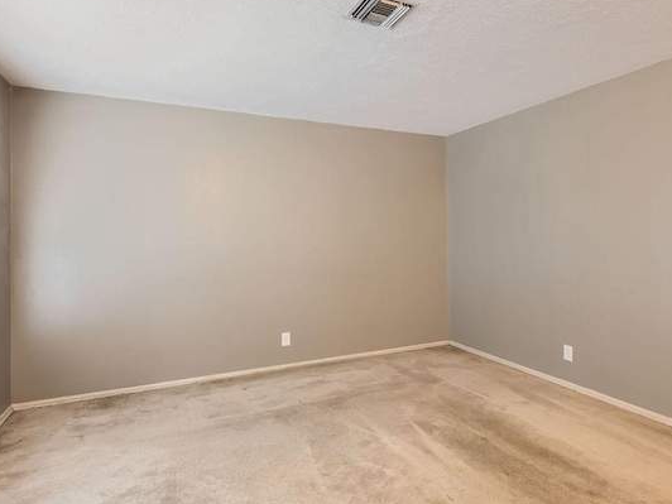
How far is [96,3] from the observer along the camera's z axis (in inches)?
70.3

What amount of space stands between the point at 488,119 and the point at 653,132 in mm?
1415

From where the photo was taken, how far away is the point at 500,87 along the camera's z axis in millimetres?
2940

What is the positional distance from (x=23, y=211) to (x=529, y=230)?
413 cm

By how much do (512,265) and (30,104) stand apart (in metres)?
4.24

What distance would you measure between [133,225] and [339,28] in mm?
2220

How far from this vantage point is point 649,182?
8.66 feet

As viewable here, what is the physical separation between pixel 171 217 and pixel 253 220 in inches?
27.8

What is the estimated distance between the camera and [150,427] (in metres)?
2.50

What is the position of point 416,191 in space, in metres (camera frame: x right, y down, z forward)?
(0.89, -0.68, 4.26)

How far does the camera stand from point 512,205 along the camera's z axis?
3636 mm

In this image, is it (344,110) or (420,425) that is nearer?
(420,425)

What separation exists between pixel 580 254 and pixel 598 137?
2.97ft

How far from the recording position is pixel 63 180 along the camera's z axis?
288 cm

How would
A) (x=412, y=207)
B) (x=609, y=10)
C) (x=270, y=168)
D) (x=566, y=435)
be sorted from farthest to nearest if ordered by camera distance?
(x=412, y=207) → (x=270, y=168) → (x=566, y=435) → (x=609, y=10)

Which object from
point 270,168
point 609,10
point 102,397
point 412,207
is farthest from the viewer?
point 412,207

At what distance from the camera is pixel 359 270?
13.1 ft

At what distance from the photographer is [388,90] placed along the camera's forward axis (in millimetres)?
2954

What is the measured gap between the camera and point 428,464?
2.10 m

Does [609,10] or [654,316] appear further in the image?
[654,316]

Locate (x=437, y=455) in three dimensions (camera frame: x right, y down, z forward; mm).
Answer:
(567, 1138, 2181)

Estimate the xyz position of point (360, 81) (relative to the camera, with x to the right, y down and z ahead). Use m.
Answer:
(0.18, -1.25, 2.77)
